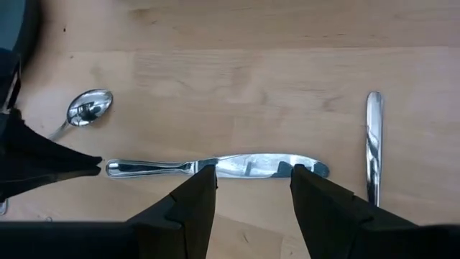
**Question:** right or left: where does the shiny silver metal handle at (120,168) have to go to get to the knife at (249,165)? Return JSON.
**Answer:** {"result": "right"}

**Question:** Would moving the gripper ahead by 5.2 cm leave its fingertips short of the shiny silver metal handle at (120,168)? Return JSON.
**Answer:** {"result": true}

